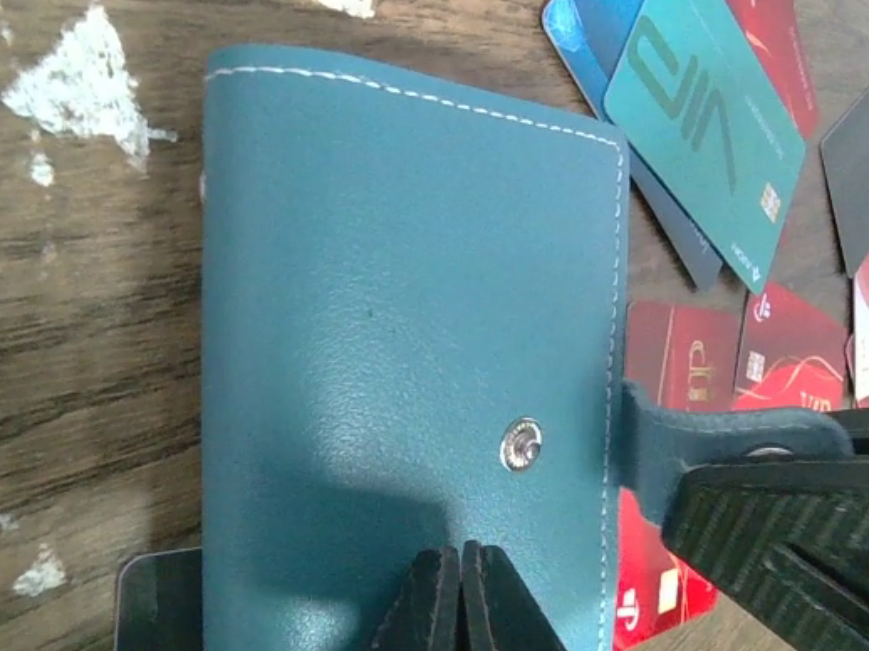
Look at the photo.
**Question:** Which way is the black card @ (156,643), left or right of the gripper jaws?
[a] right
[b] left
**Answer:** [b]

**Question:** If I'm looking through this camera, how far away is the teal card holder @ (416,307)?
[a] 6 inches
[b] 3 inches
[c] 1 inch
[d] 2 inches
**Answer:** [b]

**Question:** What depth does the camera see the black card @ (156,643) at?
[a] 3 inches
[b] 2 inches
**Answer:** [a]

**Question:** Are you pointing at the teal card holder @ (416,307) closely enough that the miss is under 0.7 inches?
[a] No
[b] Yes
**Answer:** [a]

